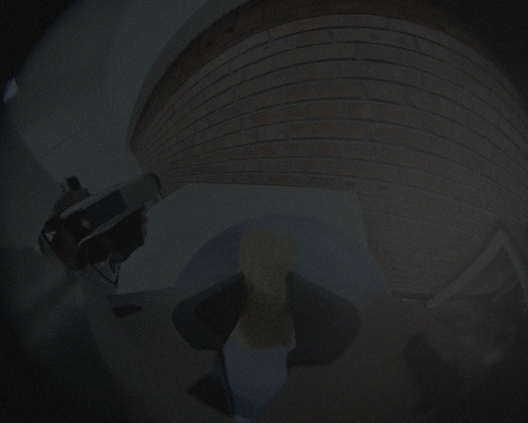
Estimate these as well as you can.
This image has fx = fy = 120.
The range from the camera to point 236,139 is 48.8 centimeters.
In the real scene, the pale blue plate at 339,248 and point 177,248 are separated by 33.4 centimeters, point to point.
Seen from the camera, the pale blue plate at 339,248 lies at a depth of 16.6 centimeters.
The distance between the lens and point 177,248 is 25.7 centimeters.
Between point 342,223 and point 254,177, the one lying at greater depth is point 254,177.
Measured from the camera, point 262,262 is 9.4 centimeters away.
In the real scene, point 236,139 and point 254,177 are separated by 18.3 centimeters, point to point.
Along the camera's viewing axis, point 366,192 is 36.2 centimeters out.
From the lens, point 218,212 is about 35.2 centimeters away.
